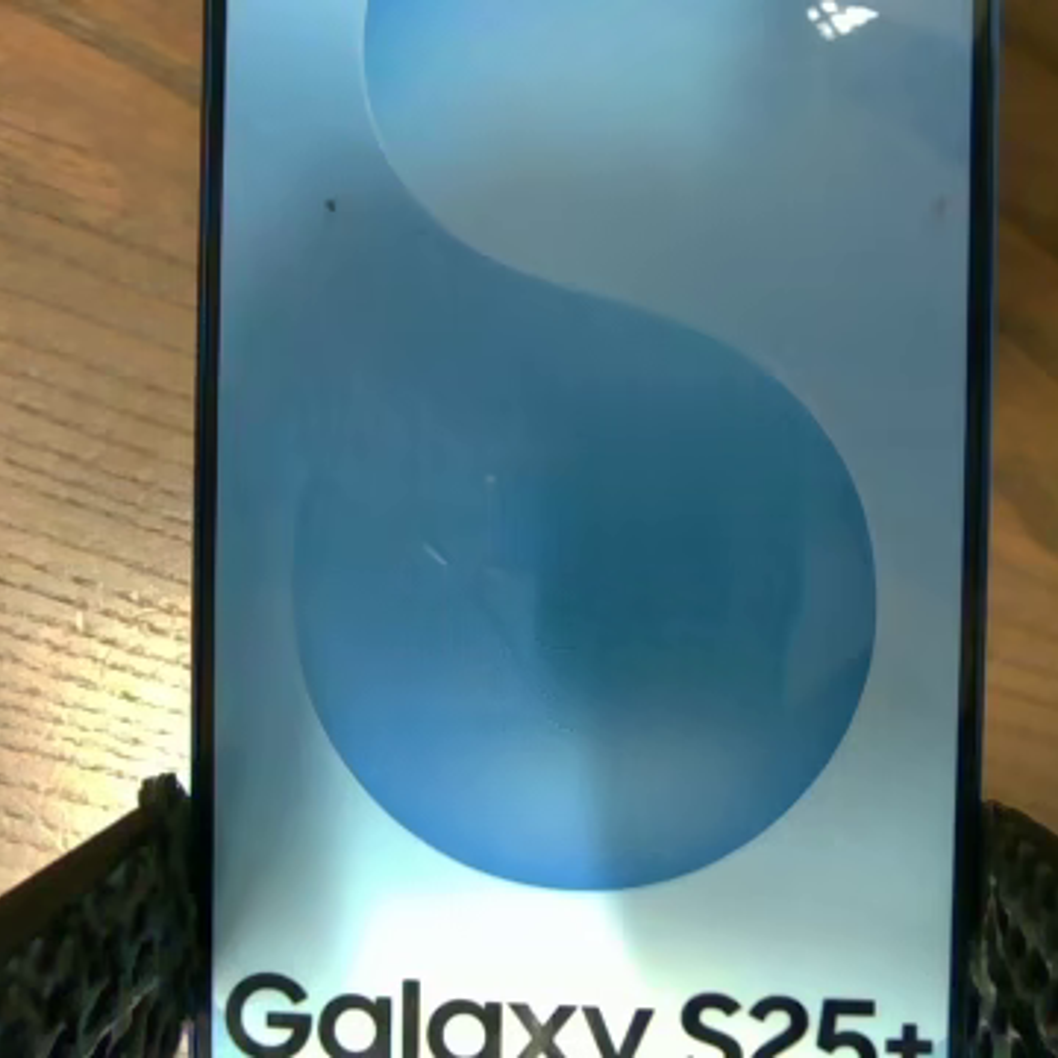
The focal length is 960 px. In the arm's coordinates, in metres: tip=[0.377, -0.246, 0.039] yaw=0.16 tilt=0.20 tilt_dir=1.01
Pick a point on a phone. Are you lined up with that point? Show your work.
Phone: pixel (598, 221)
Spot straight below the gripper: (574, 867)
Gap right in the picture ≈ 0.002 m
Gap up in the picture ≈ 0.061 m
Picture right, in the arm's axes = (cos(yaw), sin(yaw)) = (cos(0.16), sin(0.16)) = (0.987, 0.159)
Picture up, in the arm's axes = (-sin(yaw), cos(yaw)) = (-0.159, 0.987)
Move = gap right * picture right + gap up * picture up = 0.002 * (0.987, 0.159) + 0.061 * (-0.159, 0.987) = (-0.008, 0.061) m
Goal = tip + move = (0.377, -0.246) + (-0.008, 0.061) = (0.369, -0.185) m
Length of the move = sqrt((-0.008)^2 + 0.061^2) = 0.062 m
Lined up (within 0.02 m)? 0.062 >= 0.02, so no
